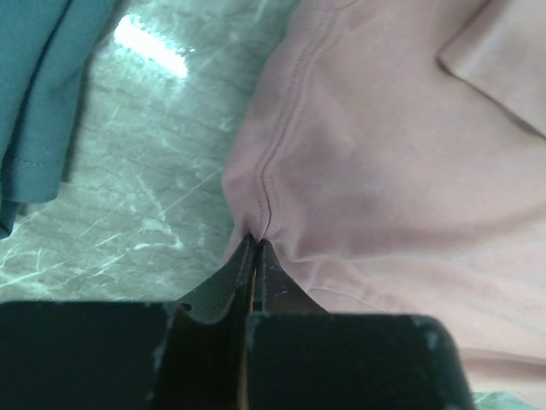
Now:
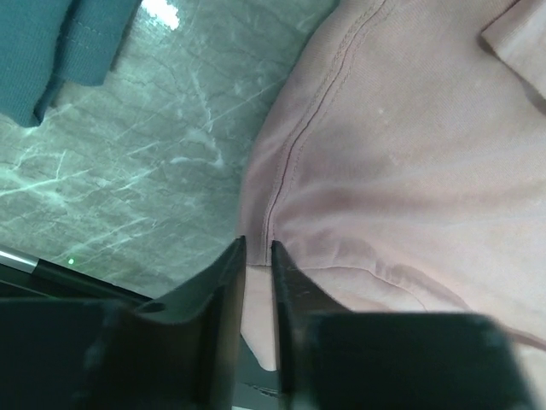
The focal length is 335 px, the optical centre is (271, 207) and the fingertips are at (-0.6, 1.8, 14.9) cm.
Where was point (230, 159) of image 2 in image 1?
[188, 241]
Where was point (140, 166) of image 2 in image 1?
[108, 254]
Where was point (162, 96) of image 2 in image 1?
[114, 196]
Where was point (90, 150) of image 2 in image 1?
[62, 246]
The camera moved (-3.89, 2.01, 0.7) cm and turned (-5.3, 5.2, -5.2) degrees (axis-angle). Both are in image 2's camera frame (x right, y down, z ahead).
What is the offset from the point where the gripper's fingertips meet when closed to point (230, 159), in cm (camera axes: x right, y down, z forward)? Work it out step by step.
Match in image 1: (188, 241)
Lens distortion: small
Corrected for the turn = (188, 241) rotated by (5.3, -5.2, 5.2) degrees = (154, 201)
Disparity in x = 154 − 230 = -76 px
Pixels from centre = 154 − 271 = -117 px
Depth = (focal length × move right − pixels from centre × move ahead) / disparity = (335 × (-3.89) − (-117) × 0.7) / (-76) = (-1303.15 − (-81.9)) / (-76) = -1221.25 / (-76) = 16.1 cm
Right of the camera = (x − centre x) × depth / focal length = (230 − 271) × 16.1 / 335 = -2.0 cm
Down from the camera = (y − centre y) × depth / focal length = (159 − 207) × 16.1 / 335 = -2.3 cm
Offset = (right, down, depth) − fingertips = (-2.0, -2.3, 16.1) − (-0.6, 1.8, 14.9) = (-1.4, -4.1, 1.2) cm
Between the fingers? no
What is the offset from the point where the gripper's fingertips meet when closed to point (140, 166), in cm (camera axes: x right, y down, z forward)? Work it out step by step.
Match in image 1: (108, 254)
Lens distortion: small
Corrected for the turn = (108, 254) rotated by (5.3, -5.2, 5.2) degrees = (67, 207)
Disparity in x = 67 − 140 = -73 px
Pixels from centre = 67 − 271 = -204 px
Depth = (focal length × move right − pixels from centre × move ahead) / disparity = (335 × (-3.89) − (-204) × 0.7) / (-73) = (-1303.15 − (-142.8)) / (-73) = -1160.35 / (-73) = 15.9 cm
Right of the camera = (x − centre x) × depth / focal length = (140 − 271) × 15.9 / 335 = -6.2 cm
Down from the camera = (y − centre y) × depth / focal length = (166 − 207) × 15.9 / 335 = -1.9 cm
Offset = (right, down, depth) − fingertips = (-6.2, -1.9, 15.9) − (-0.6, 1.8, 14.9) = (-5.6, -3.7, 1.0) cm
Between the fingers? no
